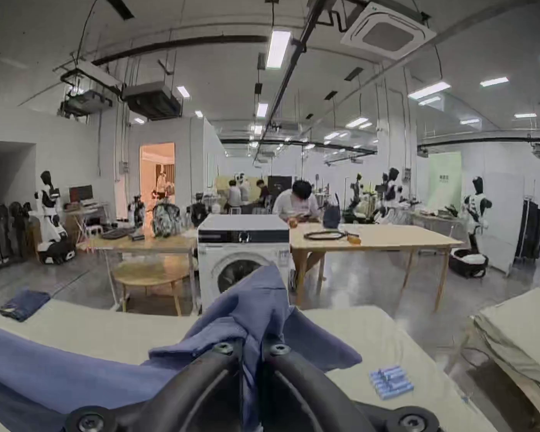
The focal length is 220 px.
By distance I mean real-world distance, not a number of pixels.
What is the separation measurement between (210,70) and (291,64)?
4.17 metres

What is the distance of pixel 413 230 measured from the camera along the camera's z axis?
2.11 metres

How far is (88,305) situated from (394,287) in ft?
11.68

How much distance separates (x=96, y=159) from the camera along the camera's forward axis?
479.4 cm

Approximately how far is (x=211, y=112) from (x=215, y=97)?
671 millimetres

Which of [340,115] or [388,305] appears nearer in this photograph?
[388,305]

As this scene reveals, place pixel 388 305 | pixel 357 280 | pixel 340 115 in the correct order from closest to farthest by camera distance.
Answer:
pixel 388 305 < pixel 357 280 < pixel 340 115

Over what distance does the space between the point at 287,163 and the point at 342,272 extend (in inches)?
236.40

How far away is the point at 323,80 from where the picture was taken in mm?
7432

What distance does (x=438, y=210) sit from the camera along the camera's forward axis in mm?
3848

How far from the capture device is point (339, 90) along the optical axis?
8.09 m

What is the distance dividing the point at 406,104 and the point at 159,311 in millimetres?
7922

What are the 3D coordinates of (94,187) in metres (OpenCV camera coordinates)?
(-4.874, -0.959, 4.824)

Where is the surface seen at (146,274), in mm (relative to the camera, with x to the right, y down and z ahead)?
(-999, 459, 1547)

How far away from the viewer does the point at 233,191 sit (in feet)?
19.05

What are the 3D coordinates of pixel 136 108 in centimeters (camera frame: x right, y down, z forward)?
(-329.3, -283.7, 450.3)

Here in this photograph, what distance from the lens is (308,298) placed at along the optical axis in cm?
226.3

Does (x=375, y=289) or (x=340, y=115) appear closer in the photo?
(x=375, y=289)

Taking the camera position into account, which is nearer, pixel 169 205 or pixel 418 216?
pixel 169 205

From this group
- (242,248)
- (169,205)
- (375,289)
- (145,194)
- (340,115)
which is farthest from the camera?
(340,115)

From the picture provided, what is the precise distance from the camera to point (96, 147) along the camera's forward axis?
4.75 metres

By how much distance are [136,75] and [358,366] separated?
7455 mm

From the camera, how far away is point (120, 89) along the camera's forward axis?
4380mm
